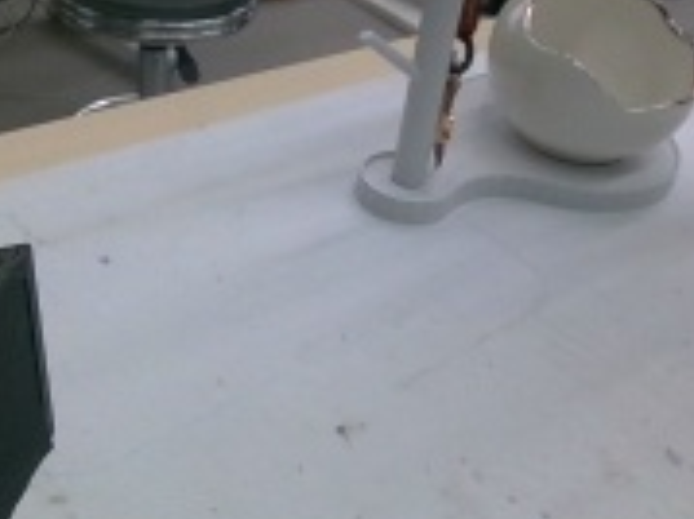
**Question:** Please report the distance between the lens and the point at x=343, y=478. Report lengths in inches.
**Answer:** About 13.4 in.

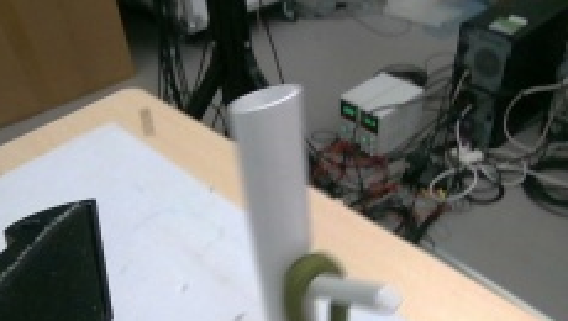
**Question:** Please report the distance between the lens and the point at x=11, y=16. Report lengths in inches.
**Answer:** About 70.9 in.

